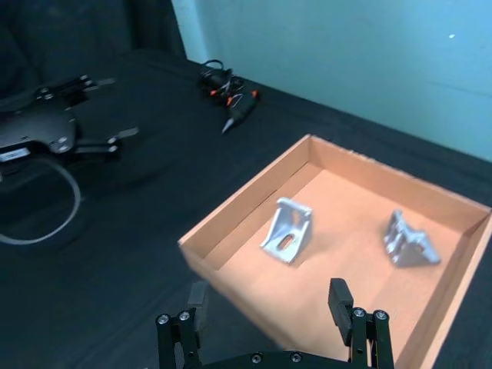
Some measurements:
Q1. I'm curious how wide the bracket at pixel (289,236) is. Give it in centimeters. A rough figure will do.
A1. Close to 4 cm.

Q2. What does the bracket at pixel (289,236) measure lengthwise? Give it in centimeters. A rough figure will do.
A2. About 6 cm, I think.

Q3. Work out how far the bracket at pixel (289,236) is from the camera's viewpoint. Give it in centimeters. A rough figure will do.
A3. About 31 cm.

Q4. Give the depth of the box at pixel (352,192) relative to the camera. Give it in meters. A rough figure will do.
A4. Looks like 0.34 m.

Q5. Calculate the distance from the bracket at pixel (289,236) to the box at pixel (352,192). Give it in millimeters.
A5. ~97 mm

